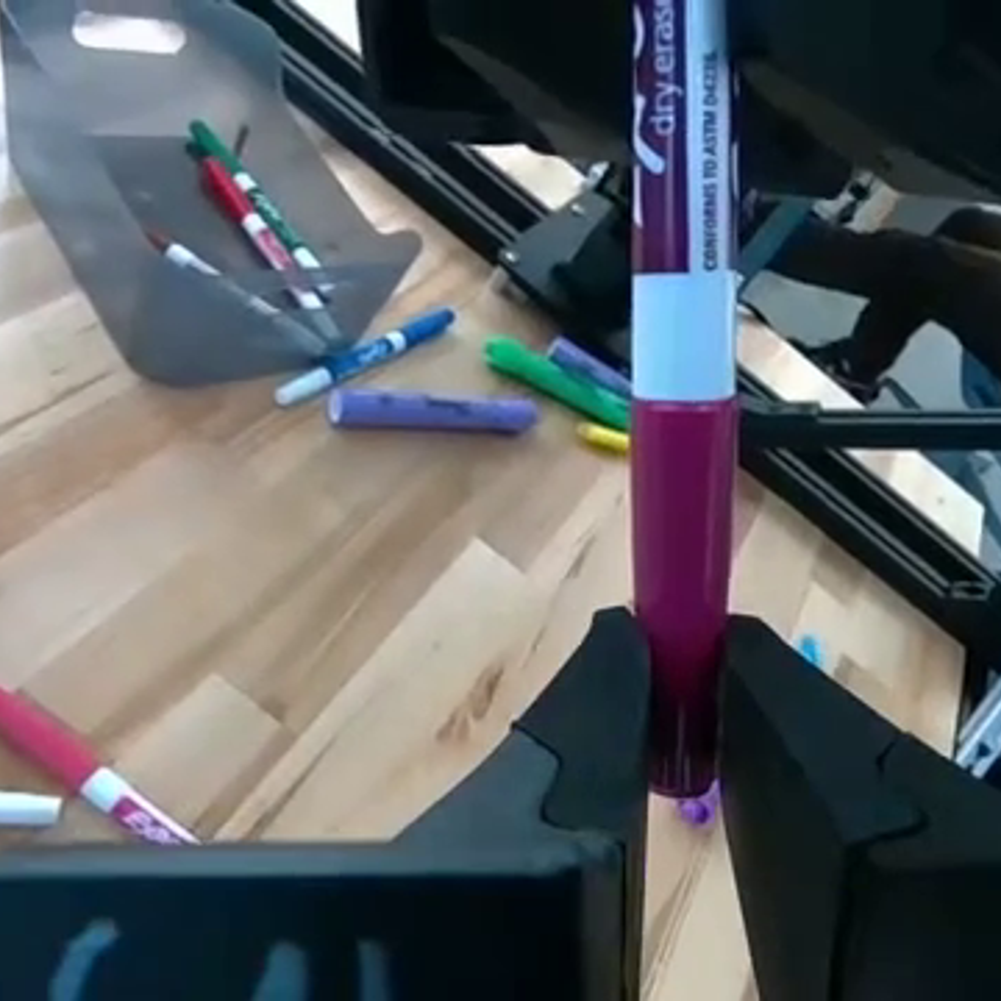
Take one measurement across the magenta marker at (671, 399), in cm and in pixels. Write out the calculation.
True size ≈ 1.1 cm
Edges: (632, 399), (735, 399)
Size in pixels = 735 − 632 = 103 px
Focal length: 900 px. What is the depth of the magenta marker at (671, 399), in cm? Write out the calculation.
Distance from the camera = focal length × true size ÷ size in pixels = 900 × 1.1 ÷ 103 = 9.6 cm
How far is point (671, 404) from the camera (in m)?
0.093
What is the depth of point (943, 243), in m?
1.966
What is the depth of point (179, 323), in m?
0.389
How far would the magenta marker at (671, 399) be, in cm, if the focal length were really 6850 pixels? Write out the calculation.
Distance from the camera = focal length × true size ÷ size in pixels = 6850 × 1.1 ÷ 103 = 73.2 cm
